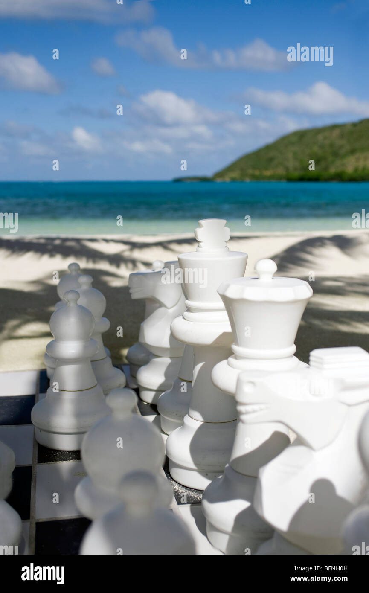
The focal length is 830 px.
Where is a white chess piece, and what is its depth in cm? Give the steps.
Position in the image: (254, 356)
Endpoints: (230, 553), (273, 261)
Apparent size = sqrt((273 - 230)^2 + (553 - 261)^2) = 295 px
Actual size ≈ 55.0 cm
Distance from the camera = focal length * actual size / apparent size = 830 * 55.0 / 295 = 154.7 cm
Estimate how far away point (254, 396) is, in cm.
139.9
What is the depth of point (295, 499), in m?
1.361
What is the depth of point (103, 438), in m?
1.340
